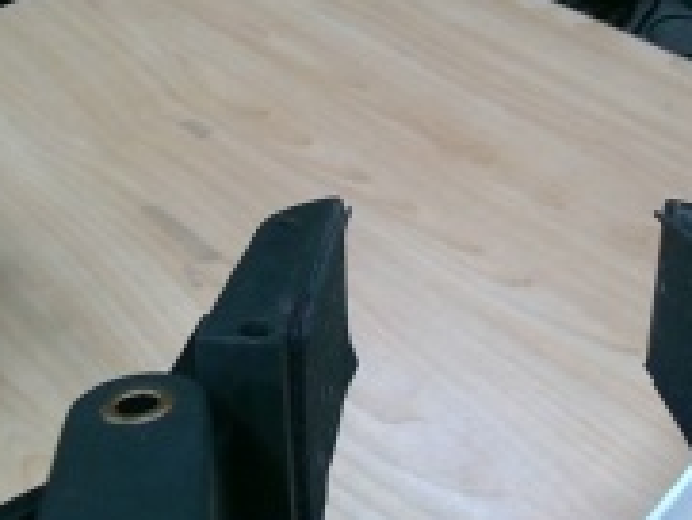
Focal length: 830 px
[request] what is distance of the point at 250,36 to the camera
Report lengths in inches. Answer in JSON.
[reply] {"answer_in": 23.1}
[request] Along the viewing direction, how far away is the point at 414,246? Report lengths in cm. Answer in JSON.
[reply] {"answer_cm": 43.4}
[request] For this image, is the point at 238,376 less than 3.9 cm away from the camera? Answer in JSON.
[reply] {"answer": false}
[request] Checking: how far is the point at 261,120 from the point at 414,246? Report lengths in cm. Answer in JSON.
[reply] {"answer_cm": 14.5}
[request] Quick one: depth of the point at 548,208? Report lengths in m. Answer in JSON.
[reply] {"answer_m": 0.447}
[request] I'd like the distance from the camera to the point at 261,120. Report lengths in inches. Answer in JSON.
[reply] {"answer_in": 20.4}
